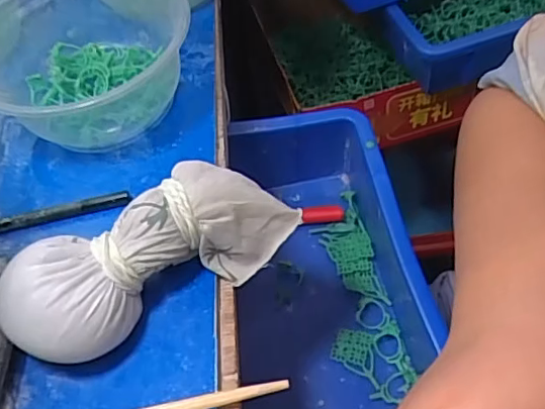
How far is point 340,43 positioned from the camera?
77.8cm

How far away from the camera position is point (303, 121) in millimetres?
454

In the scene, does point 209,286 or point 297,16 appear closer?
point 209,286

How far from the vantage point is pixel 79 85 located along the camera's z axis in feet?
1.215

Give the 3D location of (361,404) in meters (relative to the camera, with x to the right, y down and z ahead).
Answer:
(0.062, 0.138, 0.405)

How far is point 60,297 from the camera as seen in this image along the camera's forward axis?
25.5 cm

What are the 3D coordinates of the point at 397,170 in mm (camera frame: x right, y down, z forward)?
(253, -69, 1162)

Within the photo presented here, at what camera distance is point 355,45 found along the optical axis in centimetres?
77.5

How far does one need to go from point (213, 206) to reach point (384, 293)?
0.698 feet

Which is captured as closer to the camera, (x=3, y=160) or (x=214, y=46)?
(x=3, y=160)

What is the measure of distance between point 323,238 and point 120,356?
22.7 centimetres

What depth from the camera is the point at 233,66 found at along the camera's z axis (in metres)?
0.867

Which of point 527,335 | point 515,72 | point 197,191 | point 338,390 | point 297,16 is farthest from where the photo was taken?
point 297,16

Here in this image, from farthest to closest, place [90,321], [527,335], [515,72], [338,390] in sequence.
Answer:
[338,390], [515,72], [90,321], [527,335]

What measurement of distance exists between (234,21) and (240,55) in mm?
60

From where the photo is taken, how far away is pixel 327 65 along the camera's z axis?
2.485ft

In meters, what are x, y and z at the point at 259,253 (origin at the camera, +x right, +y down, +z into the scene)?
(-0.007, 0.026, 0.312)

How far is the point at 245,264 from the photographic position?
31.0cm

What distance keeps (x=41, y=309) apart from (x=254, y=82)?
0.688m

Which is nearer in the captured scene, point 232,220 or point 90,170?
point 232,220

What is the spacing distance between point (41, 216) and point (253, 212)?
4.90 inches

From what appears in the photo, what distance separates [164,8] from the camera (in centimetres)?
37.3

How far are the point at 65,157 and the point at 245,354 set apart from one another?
7.26 inches
